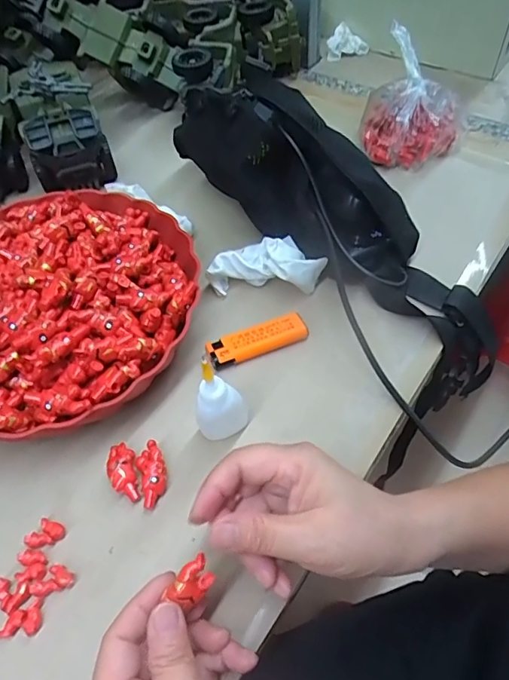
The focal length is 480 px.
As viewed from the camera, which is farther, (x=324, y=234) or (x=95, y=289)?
(x=324, y=234)

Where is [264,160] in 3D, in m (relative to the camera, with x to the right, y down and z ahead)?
(0.009, -0.150, 0.404)

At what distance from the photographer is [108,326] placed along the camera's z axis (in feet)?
1.082

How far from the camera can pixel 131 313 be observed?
349 millimetres

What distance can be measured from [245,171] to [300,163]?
0.158ft

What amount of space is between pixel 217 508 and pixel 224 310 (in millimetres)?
201

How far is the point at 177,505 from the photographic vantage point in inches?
12.48

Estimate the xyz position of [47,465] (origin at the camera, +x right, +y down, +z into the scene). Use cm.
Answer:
(-14.4, 8.7, 33.6)

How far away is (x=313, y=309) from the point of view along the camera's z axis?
15.97 inches

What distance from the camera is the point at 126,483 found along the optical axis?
0.319m

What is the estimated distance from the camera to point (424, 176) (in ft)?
1.626

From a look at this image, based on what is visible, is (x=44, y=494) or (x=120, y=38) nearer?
(x=44, y=494)

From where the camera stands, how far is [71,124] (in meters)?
0.486

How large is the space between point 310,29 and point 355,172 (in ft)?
1.391

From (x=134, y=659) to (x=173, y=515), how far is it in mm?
90

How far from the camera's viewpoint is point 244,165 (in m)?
0.412

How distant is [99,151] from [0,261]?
0.179m

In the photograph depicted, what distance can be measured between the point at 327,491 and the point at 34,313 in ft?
0.720

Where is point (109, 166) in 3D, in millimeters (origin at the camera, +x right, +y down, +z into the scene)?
(-162, -193, 541)

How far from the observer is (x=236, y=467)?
25.9cm

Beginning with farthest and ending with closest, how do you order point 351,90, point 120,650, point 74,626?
point 351,90 → point 74,626 → point 120,650

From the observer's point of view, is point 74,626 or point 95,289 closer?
point 74,626

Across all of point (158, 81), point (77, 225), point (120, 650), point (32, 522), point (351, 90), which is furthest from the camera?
point (351, 90)
